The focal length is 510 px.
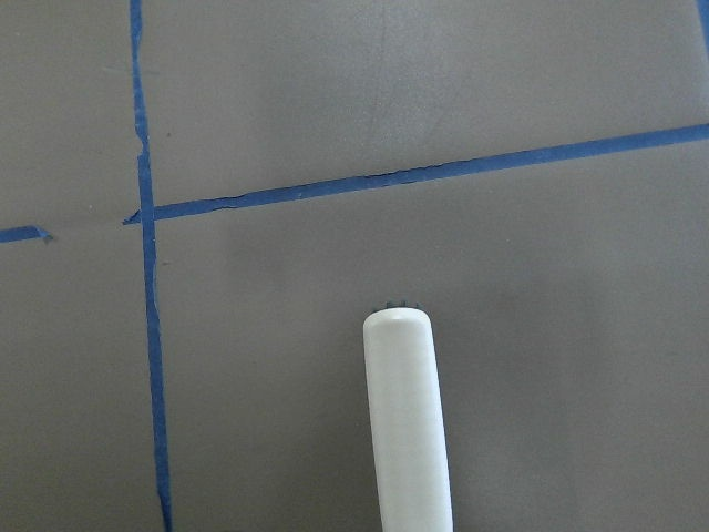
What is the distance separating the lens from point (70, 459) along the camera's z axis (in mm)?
363

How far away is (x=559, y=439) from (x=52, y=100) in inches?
17.39

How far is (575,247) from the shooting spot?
0.337m

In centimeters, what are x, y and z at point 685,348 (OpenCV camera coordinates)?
(20.8, 5.3, 32.2)

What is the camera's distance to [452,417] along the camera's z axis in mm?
334

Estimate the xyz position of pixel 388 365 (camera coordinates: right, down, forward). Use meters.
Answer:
(0.018, 0.056, 0.286)

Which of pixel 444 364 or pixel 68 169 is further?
pixel 68 169

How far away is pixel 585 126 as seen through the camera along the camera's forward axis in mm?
344

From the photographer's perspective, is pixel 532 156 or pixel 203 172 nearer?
pixel 532 156

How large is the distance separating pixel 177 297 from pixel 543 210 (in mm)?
261

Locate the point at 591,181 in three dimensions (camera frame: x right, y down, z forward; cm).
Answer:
(15.6, -5.5, 34.0)

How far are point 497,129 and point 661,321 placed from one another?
0.164 meters

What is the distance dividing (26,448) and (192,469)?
5.01 inches

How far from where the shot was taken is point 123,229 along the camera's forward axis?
0.377 metres

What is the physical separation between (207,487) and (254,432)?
0.049m

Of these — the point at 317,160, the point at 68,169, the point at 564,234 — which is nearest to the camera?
the point at 564,234

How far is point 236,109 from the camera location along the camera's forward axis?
1.236 ft

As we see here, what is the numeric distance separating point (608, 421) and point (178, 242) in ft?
1.029

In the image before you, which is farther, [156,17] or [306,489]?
[156,17]

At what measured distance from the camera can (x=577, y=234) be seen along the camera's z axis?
0.338 m

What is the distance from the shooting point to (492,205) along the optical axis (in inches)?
13.63

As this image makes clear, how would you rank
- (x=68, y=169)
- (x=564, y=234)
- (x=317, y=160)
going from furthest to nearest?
(x=68, y=169)
(x=317, y=160)
(x=564, y=234)

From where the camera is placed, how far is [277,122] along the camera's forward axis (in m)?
0.372
